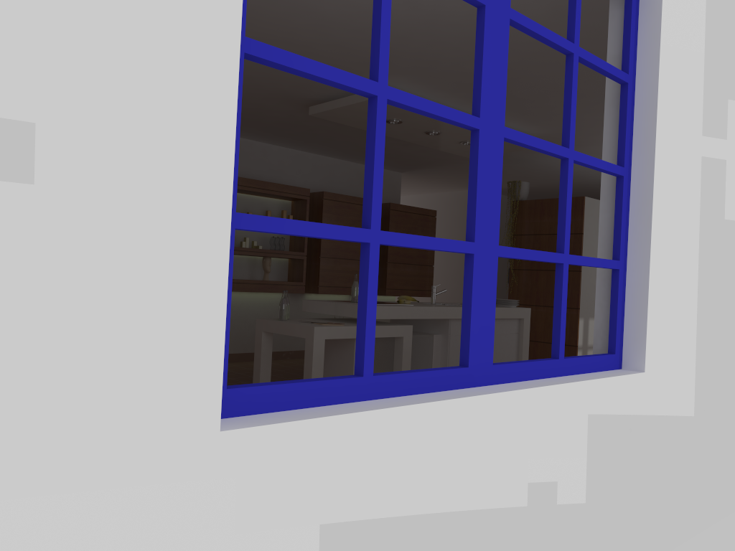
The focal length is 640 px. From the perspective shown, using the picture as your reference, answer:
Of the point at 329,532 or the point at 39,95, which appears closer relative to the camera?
the point at 39,95

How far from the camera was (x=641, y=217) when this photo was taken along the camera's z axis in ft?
7.54

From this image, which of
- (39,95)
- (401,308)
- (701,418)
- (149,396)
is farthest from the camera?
(401,308)

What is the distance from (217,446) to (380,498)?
0.44m

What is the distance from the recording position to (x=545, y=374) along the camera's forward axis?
1975mm

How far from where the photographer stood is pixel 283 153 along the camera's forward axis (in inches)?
294

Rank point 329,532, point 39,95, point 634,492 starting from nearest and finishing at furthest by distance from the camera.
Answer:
1. point 39,95
2. point 329,532
3. point 634,492

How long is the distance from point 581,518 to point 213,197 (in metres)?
1.57

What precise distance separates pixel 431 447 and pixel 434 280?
910cm

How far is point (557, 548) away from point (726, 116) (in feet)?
6.51

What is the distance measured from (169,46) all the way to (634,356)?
1.92 meters

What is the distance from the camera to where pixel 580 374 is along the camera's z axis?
2109mm

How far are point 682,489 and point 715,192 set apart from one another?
4.04 ft

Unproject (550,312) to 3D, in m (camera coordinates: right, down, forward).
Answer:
(2.02, 0.41, 7.00)

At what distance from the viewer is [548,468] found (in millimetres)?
1848

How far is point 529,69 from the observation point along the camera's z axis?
440 centimetres

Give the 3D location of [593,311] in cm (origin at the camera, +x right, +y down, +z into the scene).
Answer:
(247, 39, 697)

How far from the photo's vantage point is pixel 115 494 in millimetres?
990

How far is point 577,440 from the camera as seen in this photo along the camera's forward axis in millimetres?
1956

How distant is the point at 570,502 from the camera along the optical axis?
1.94 meters

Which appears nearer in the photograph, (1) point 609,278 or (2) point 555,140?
(1) point 609,278

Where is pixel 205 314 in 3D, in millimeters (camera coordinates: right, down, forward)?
(-276, 67, 1086)

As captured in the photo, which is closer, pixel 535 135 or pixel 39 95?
pixel 39 95
